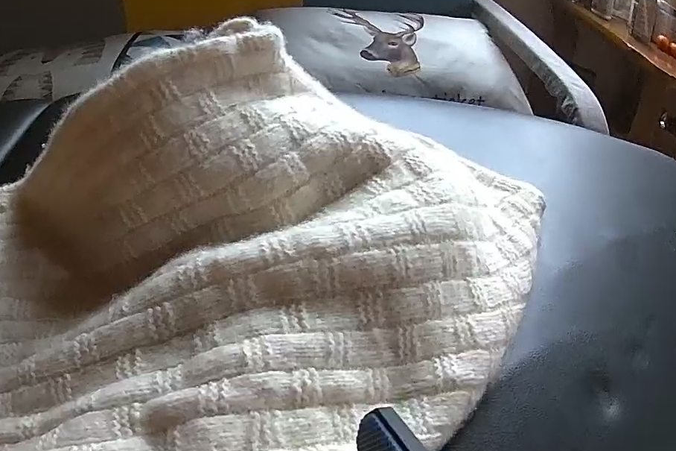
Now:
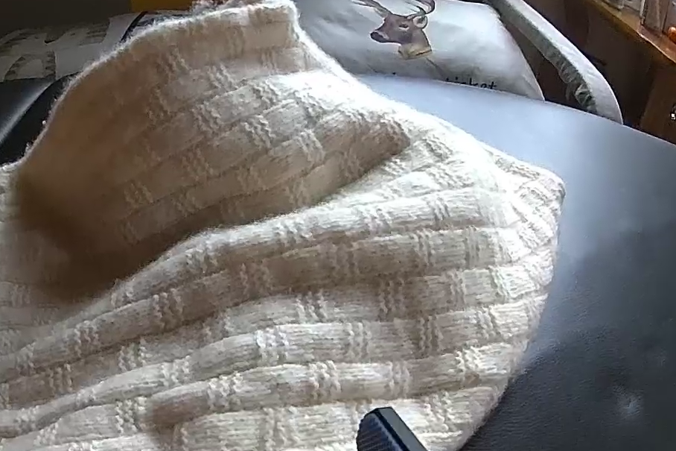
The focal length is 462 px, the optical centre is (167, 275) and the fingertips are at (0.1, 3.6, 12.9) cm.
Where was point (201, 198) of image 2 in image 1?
[192, 218]
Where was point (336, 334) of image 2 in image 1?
[317, 343]
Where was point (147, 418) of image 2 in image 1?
[142, 422]
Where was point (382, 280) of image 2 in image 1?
[361, 293]
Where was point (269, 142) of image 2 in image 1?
[256, 165]
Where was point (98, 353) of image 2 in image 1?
[96, 363]
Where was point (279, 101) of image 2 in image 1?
[265, 126]
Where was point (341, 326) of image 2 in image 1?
[322, 335]
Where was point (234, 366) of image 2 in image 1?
[222, 373]
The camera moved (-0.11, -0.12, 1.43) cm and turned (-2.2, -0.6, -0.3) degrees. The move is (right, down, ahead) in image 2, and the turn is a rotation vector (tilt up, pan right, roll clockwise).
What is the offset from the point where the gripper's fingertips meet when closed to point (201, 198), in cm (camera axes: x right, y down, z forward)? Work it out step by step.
Same point in image 1: (192, 218)
Lens distortion: small
With the camera's turn undone = (192, 218) rotated by (2.2, 0.6, 0.3) degrees = (197, 200)
Shift in x = 197 - 201 = -4 px, too small to triangulate
Depth ≈ 21.7 cm
Right of the camera = (x - centre x) × depth / focal length = (201 - 167) × 21.7 / 462 = 1.6 cm
Down from the camera = (y - centre y) × depth / focal length = (198 - 275) × 21.7 / 462 = -3.6 cm
From the fingertips = (right, down, depth) - fingertips = (1.6, -3.6, 21.7) - (0.1, 3.6, 12.9) = (1.5, -7.2, 8.8) cm
Is that point where the fingertips would close? no
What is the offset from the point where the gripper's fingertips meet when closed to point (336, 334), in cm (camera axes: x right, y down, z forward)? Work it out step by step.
Same point in image 1: (317, 343)
Lens distortion: too large to triangulate
Depth ≈ 16.7 cm
Right of the camera ≈ 6.4 cm
Down from the camera ≈ 2.2 cm
From the fingertips = (right, down, depth) - fingertips = (6.4, 2.2, 16.7) - (0.1, 3.6, 12.9) = (6.3, -1.4, 3.8) cm
Is that point where the fingertips would close? no
